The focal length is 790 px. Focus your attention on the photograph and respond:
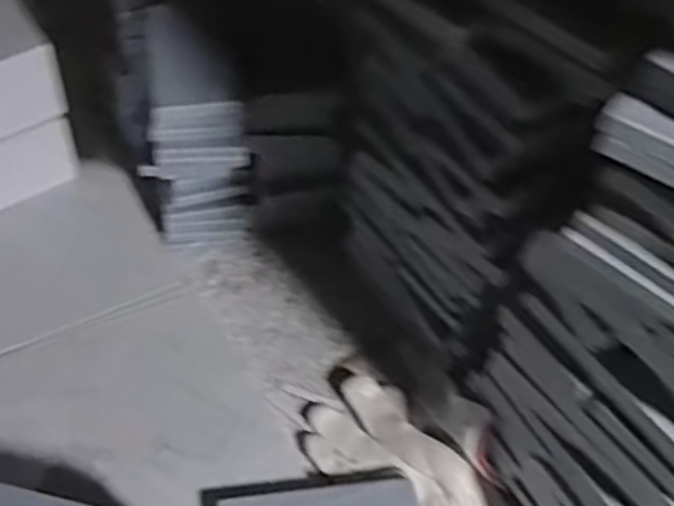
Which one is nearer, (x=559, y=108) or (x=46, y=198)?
(x=559, y=108)

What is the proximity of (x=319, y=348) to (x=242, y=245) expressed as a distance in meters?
0.143

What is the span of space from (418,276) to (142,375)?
25.7 centimetres

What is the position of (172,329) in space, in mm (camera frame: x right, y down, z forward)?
(-155, 72, 733)

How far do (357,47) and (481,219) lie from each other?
195 mm

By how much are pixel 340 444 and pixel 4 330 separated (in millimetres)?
393

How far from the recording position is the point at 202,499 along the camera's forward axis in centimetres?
61.0

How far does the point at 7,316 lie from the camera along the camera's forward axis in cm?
80.8

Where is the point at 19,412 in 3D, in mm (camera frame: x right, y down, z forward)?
(-278, 140, 652)

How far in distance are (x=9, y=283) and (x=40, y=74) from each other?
0.222 m

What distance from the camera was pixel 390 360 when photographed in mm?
728

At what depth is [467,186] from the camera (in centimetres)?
53.3

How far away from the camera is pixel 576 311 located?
50.2 cm

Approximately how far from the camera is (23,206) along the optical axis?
816 mm

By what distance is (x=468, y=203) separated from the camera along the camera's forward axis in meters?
0.537

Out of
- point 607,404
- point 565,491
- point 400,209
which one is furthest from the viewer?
point 400,209

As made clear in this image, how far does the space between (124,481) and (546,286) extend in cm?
35.8

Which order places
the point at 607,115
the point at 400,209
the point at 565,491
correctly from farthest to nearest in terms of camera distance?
the point at 400,209
the point at 565,491
the point at 607,115

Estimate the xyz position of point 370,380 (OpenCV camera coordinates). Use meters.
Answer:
(0.027, 0.111, 0.696)

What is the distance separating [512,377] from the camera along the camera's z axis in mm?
572

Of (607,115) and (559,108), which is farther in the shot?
(559,108)

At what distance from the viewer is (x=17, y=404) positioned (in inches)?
25.83

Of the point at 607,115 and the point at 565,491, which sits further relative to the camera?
the point at 565,491
